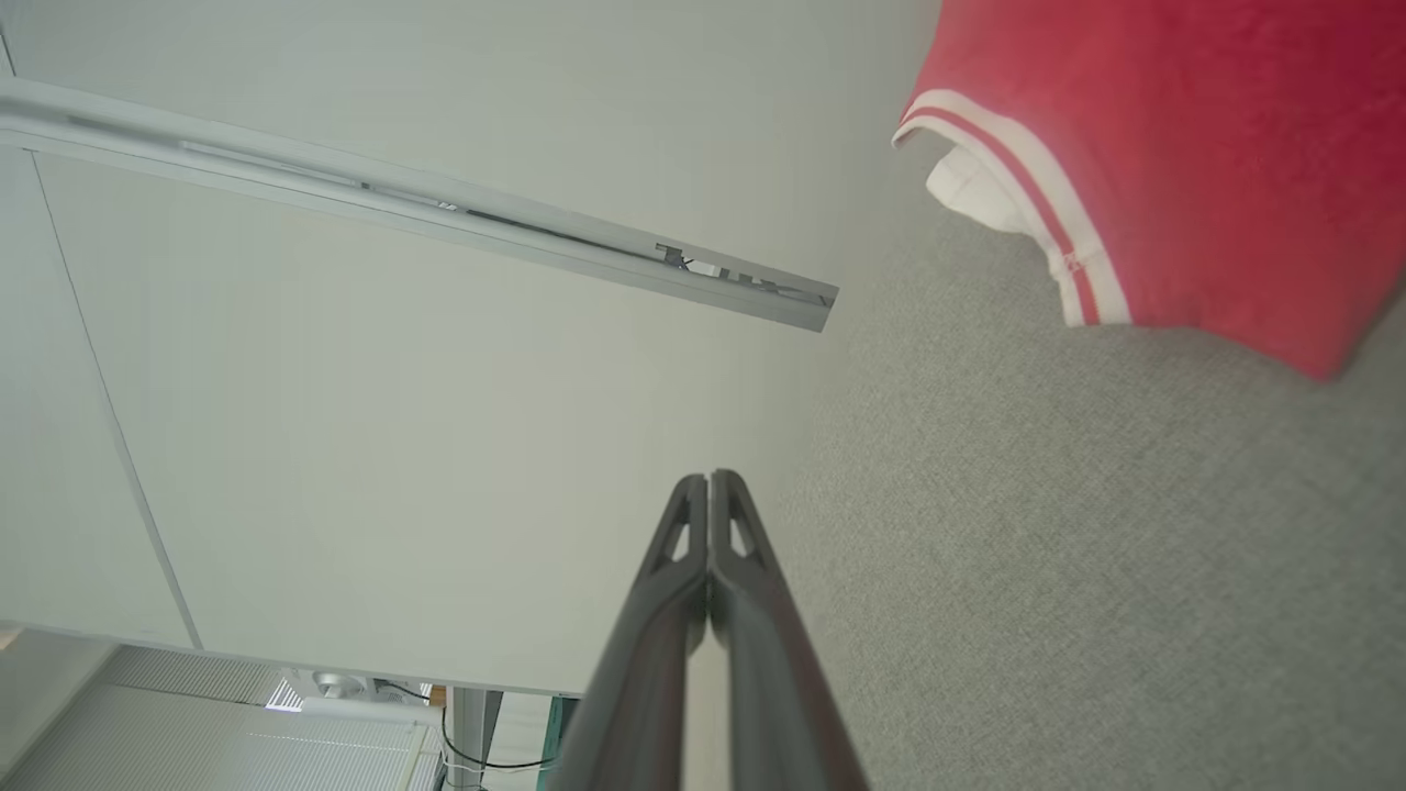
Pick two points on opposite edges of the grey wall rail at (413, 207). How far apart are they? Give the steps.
Physical size ≈ 7.2 cm
Edges: (408, 231), (422, 172)
Size in the image = √((422 - 408)² + (231 - 172)²) = 61 px
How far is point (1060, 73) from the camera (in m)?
0.148
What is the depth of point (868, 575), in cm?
27.9
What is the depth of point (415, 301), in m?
0.726
